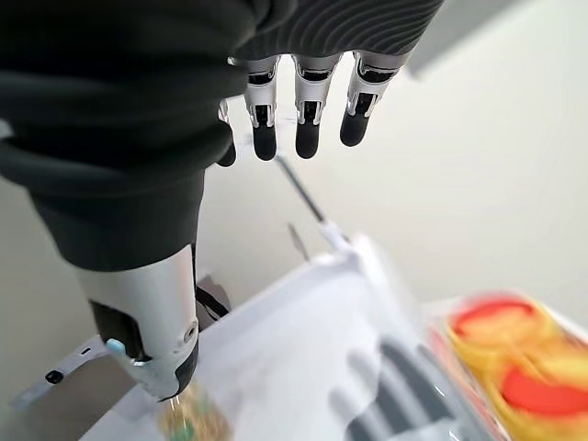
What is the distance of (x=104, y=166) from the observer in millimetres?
46

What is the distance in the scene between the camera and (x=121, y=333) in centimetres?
6.7

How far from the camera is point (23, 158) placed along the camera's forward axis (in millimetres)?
45

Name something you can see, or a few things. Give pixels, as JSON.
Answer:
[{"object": "medicine bottle", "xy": [192, 421]}]
